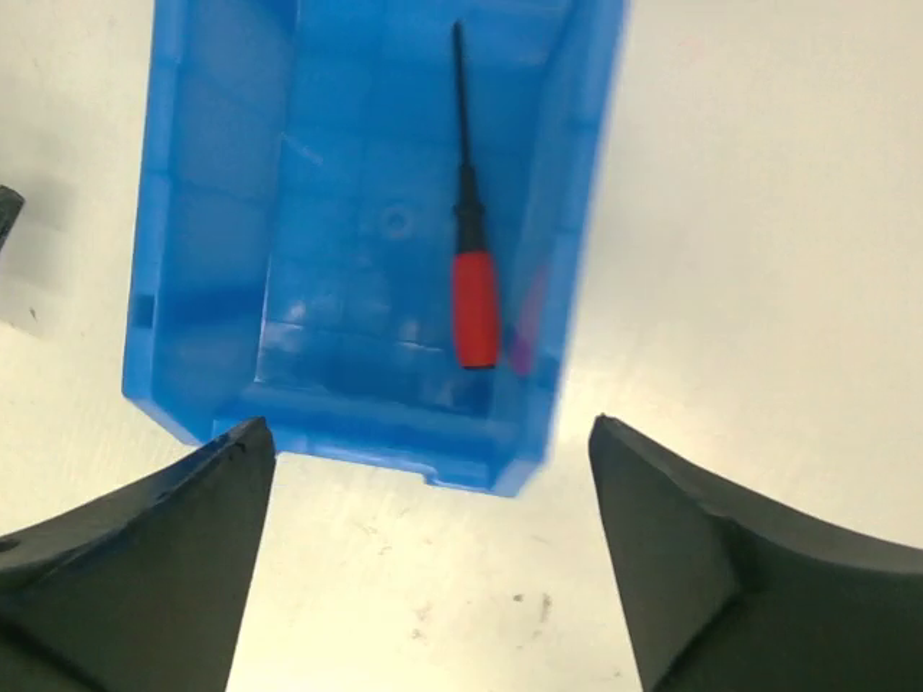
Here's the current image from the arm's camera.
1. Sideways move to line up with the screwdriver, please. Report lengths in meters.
right 0.019 meters
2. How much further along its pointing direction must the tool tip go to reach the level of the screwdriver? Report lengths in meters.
approx. 0.136 meters
